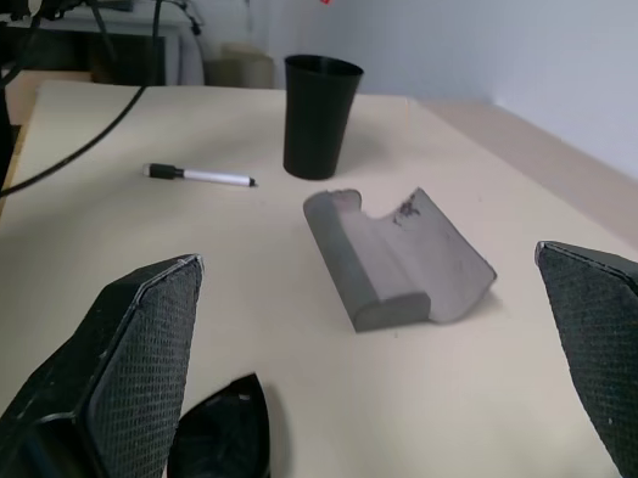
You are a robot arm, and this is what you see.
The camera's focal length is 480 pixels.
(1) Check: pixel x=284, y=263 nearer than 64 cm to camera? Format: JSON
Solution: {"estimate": true}
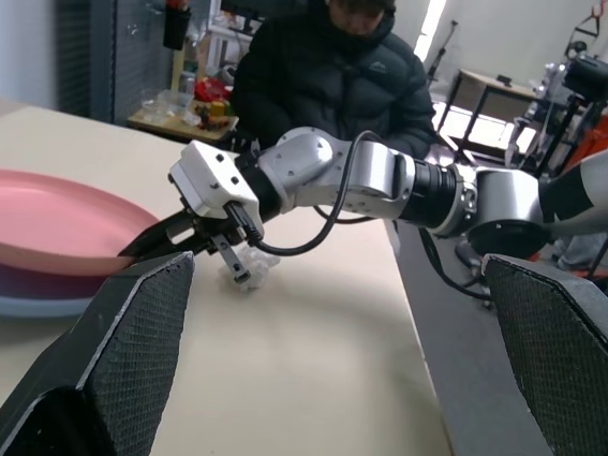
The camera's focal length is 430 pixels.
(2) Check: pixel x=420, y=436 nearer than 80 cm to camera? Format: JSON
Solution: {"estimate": true}
